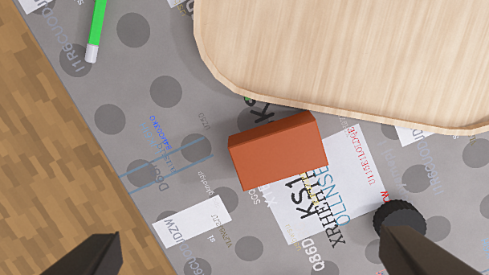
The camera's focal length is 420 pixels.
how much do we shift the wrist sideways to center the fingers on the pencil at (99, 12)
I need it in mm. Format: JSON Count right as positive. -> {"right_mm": -111}
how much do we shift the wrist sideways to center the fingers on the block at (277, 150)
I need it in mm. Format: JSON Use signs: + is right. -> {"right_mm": 25}
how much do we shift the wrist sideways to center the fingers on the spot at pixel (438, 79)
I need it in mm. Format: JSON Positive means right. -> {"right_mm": 155}
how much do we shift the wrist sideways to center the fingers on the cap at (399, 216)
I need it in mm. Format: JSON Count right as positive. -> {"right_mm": 132}
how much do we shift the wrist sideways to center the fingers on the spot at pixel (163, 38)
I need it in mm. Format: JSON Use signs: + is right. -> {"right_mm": -65}
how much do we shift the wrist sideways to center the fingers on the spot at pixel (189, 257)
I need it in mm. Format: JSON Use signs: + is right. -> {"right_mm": -50}
